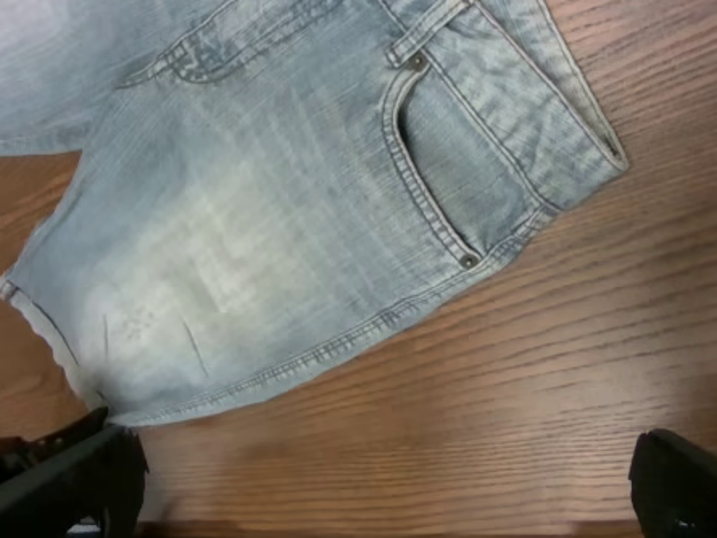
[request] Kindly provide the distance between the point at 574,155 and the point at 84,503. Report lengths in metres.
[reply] ~0.234 meters
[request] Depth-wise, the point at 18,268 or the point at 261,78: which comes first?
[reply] the point at 261,78
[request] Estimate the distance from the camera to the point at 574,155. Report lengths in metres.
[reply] ~0.242 meters
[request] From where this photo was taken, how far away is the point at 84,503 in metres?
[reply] ~0.081 meters
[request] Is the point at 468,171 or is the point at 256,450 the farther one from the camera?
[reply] the point at 256,450
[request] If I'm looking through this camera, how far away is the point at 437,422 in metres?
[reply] ~0.358 meters
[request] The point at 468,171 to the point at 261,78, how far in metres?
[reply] ~0.149 meters
